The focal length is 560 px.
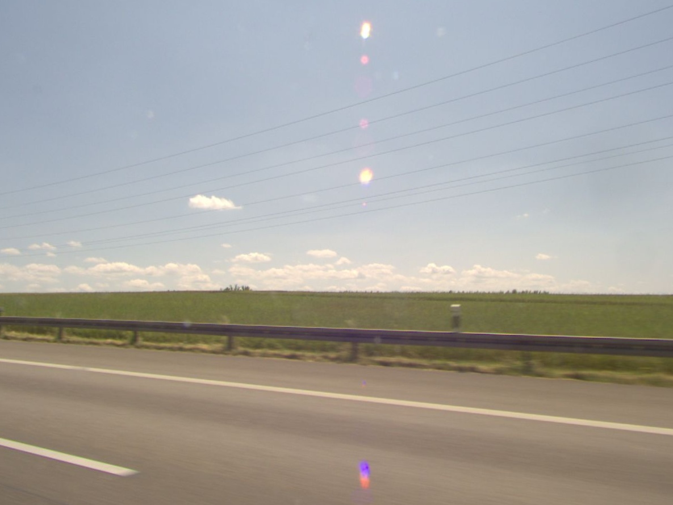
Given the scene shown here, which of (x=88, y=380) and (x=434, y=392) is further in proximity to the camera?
(x=88, y=380)

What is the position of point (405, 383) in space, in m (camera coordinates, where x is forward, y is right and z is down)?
(9.50, 1.20, 2.18)

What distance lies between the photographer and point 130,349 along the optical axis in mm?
15817

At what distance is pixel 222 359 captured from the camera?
13087 millimetres

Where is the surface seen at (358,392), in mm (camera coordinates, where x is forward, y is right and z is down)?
(8552, 336, 2095)

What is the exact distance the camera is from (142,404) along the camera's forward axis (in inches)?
299

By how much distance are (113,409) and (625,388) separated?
7773mm

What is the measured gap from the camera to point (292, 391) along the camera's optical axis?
874 centimetres

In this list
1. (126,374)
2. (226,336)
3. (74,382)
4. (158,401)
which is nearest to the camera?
(158,401)

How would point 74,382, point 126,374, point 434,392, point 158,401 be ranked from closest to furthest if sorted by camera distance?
point 158,401, point 434,392, point 74,382, point 126,374

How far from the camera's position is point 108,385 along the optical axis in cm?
939

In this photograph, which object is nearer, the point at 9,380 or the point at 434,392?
the point at 434,392

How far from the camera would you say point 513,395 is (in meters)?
8.28

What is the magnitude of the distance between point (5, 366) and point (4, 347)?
199 inches

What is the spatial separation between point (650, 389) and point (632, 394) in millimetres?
630

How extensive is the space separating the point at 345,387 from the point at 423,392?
51.3 inches

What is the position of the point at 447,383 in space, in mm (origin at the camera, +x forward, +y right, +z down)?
(9414, 1916, 2170)

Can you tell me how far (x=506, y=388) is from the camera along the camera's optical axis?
8.91 meters

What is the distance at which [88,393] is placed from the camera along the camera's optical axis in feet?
28.3

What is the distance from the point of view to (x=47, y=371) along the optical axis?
438 inches

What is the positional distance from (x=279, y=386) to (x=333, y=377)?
4.37 ft

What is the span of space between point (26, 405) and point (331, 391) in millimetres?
4277

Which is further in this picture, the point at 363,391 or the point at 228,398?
the point at 363,391
